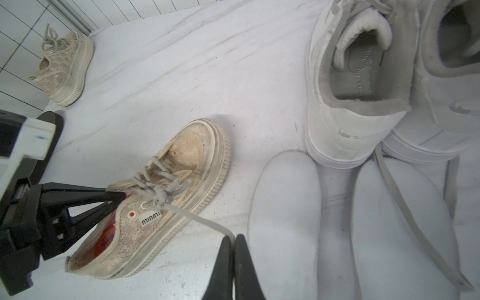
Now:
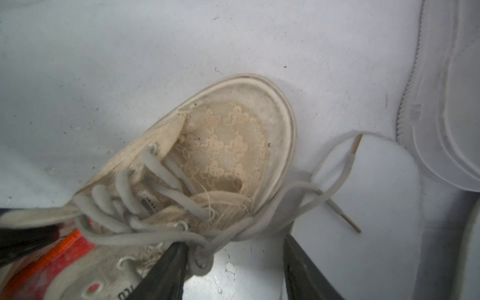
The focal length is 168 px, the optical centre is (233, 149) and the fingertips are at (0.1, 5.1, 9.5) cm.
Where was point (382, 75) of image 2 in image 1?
[290, 113]
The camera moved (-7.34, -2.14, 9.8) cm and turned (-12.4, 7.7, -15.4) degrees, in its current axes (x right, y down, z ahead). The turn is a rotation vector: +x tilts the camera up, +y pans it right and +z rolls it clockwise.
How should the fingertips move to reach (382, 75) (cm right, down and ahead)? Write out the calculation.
In image 1: (290, 113)
Lens distortion: small
Without the rotation = (290, 113) rotated by (12.4, -7.7, 15.4) degrees = (281, 90)
Shift in x = 281 - 382 = -101 px
Pixels from centre = 281 - 233 = 48 px
Depth = (focal length × move right - pixels from centre × move ahead) / shift = (168 × (-7.34) - 48 × 9.8) / (-101) = (-1233.12 - 470.4) / (-101) = -1703.52 / (-101) = 16.9 cm
Right of the camera ≈ 15.1 cm
Down from the camera ≈ -6.9 cm
Offset = (right, down, depth) - fingertips = (15.1, -6.9, 16.9) - (0.1, 5.1, 9.5) = (15.0, -12.0, 7.4) cm
Between the fingers? no
